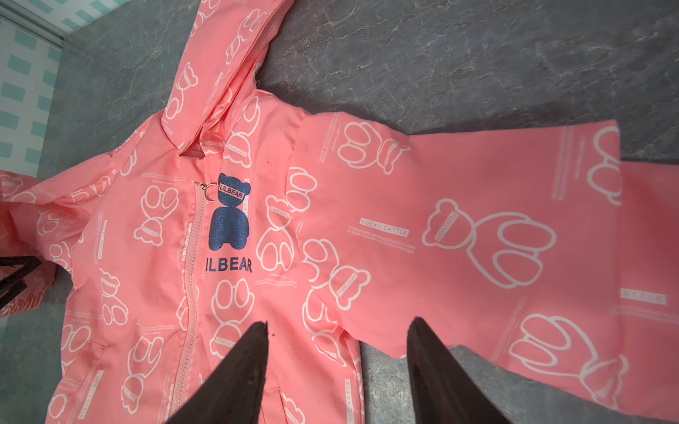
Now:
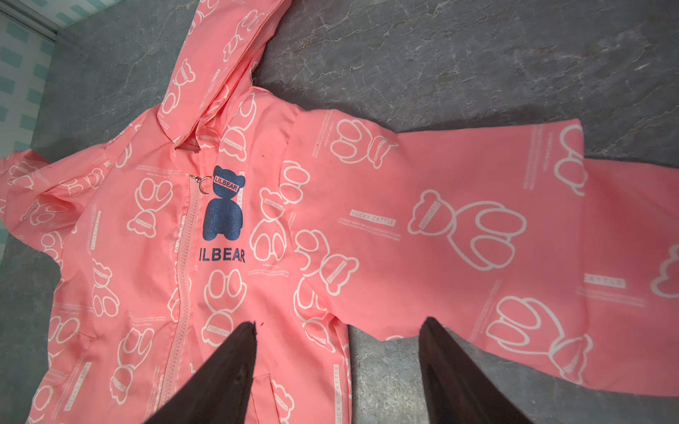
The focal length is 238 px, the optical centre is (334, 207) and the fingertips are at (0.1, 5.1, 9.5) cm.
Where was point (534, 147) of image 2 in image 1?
[563, 152]
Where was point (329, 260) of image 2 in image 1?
[339, 271]
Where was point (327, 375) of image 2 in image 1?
[338, 390]
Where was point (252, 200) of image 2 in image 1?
[258, 208]
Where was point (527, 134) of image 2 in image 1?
[555, 137]
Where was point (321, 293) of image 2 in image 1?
[331, 306]
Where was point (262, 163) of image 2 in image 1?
[267, 169]
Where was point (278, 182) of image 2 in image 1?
[284, 189]
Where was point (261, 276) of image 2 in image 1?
[268, 286]
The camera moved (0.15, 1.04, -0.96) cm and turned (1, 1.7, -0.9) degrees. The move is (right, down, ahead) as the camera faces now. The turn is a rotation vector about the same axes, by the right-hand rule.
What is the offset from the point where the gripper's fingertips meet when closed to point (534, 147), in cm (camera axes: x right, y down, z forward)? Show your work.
In image 1: (563, 152)
Lens distortion: small
Without the rotation = (563, 152) rotated by (-1, -1.7, 0.9) degrees = (550, 161)
Parallax in x = 550 - 534 = 16 px
Pixels from centre = 550 - 334 = 216 px
Depth = (focal length × move right - pixels from centre × move ahead) / parallax = (238 × 0.15 - 216 × (-0.96)) / 16 = (35.7 - (-207.36)) / 16 = 243.06 / 16 = 15.2 cm
Right of the camera ≈ 12.8 cm
Down from the camera ≈ -3.6 cm
From the fingertips = (right, down, depth) - fingertips = (12.8, -3.6, 15.2) - (0.1, 5.1, 9.5) = (12.7, -8.7, 5.7) cm
Between the fingers? no
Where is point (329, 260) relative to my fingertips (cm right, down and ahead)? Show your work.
In image 1: (339, 271)
Lens distortion: small
Without the rotation = (339, 271) rotated by (-1, -1.7, 0.9) degrees = (331, 275)
Parallax in y = 275 - 260 = 15 px
Pixels from centre = 275 - 207 = 68 px
Depth = (focal length × move down - pixels from centre × move ahead) / parallax = (238 × 1.04 - 68 × (-0.96)) / 15 = (247.52 - (-65.28)) / 15 = 312.8 / 15 = 20.9 cm
Right of the camera ≈ -0.4 cm
Down from the camera ≈ 4.3 cm
From the fingertips = (right, down, depth) - fingertips = (-0.4, 4.3, 20.9) - (0.1, 5.1, 9.5) = (-0.5, -0.8, 11.4) cm
Between the fingers? no
